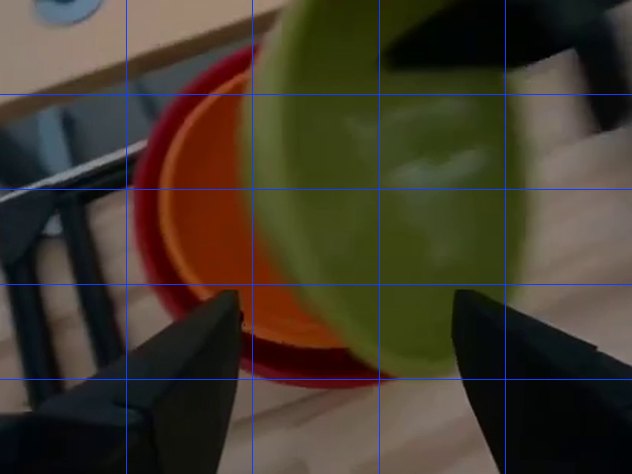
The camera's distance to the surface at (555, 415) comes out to 7.1 cm.
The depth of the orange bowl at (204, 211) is 35.3 cm.
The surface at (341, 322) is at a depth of 18.1 cm.
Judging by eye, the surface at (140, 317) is 40.6 cm from the camera.
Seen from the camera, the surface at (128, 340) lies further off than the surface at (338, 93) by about 14.6 cm.
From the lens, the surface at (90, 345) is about 38.6 cm away.
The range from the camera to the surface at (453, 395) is 38.4 cm.
